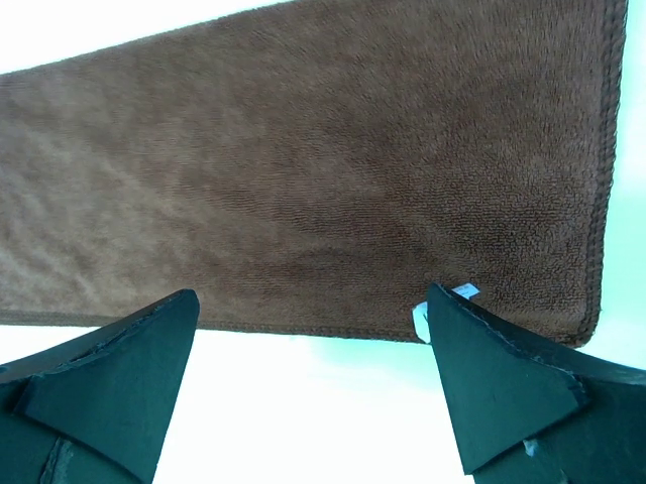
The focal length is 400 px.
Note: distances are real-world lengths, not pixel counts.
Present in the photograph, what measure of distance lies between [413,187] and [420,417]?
4.56 inches

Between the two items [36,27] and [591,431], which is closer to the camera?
[591,431]

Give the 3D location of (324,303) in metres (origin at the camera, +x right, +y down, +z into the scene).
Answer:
(0.000, 0.029, 0.197)

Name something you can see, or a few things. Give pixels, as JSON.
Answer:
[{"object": "small white tag", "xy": [464, 290]}]

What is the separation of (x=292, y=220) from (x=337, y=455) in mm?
135

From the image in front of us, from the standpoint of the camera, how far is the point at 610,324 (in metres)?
0.160

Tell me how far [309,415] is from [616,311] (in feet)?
0.511

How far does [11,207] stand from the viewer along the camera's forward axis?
0.250 m

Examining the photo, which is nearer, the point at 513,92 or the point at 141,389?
the point at 141,389

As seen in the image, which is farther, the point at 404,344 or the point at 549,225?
the point at 404,344

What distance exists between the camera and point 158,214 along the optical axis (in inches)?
8.46

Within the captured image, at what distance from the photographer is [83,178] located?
0.738 ft

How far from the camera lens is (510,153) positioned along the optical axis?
0.508 feet

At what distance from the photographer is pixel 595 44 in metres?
0.138

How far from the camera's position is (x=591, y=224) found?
15.2 cm

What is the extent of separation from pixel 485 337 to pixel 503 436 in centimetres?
2.2

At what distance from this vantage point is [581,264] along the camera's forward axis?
157mm

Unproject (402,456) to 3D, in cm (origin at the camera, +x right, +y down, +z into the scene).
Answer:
(4.1, 11.1, 20.9)
